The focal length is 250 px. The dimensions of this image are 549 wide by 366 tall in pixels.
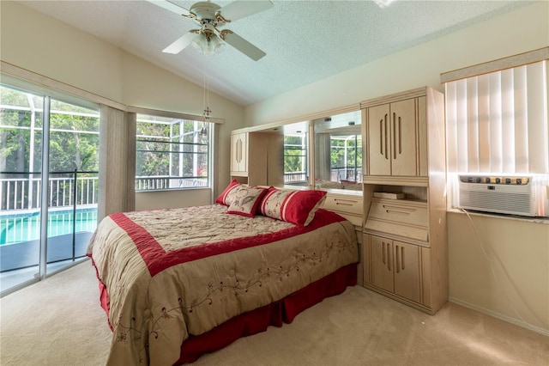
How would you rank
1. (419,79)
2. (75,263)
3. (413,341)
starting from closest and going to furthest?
(413,341), (419,79), (75,263)

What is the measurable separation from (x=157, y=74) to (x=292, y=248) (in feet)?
12.0

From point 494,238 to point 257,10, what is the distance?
8.44 ft

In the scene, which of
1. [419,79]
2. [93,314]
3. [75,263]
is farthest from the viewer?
[75,263]

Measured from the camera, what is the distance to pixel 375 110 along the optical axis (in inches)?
96.0

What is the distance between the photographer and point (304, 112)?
376cm

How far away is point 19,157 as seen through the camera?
263cm

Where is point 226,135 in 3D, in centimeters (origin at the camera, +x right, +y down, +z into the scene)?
(-94, -92, 479)

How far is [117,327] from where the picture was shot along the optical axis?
1.29m

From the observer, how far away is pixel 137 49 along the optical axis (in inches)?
143

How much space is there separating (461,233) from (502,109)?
1.10 metres

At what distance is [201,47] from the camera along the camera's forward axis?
1.99m

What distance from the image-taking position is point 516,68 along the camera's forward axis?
1937 millimetres

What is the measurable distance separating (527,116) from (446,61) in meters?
0.81

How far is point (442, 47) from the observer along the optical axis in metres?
2.32

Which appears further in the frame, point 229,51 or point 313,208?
point 229,51

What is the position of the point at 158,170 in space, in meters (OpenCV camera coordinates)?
(-1.96, -0.21, 4.18)

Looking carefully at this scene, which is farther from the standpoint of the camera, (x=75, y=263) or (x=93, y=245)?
(x=75, y=263)

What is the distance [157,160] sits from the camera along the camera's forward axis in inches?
164

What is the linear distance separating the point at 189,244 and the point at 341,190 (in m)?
2.02

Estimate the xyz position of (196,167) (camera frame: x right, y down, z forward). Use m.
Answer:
(-1.44, -0.29, 4.59)

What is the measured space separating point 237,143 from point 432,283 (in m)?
3.48

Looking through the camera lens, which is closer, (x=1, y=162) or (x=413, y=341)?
(x=413, y=341)
